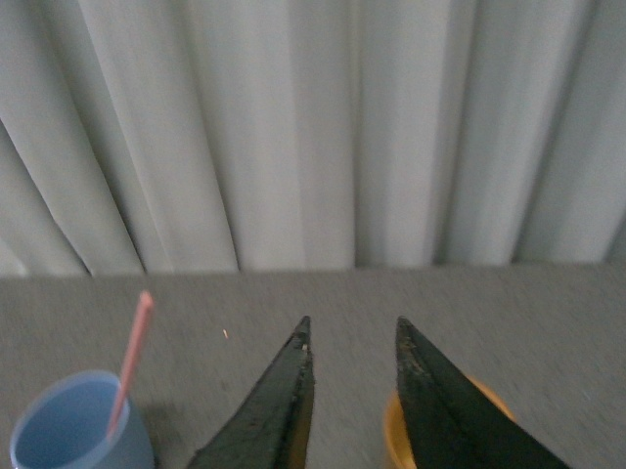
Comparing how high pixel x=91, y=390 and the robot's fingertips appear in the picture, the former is lower.
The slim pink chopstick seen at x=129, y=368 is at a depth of 10.5in.
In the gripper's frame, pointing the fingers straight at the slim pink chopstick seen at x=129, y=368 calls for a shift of 5.3in left and 5.6in down.
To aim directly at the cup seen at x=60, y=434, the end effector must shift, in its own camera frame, down.
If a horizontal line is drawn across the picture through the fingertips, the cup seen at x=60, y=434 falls below it.
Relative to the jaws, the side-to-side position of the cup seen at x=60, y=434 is 8.4in left.
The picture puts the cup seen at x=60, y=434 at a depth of 12.3in.
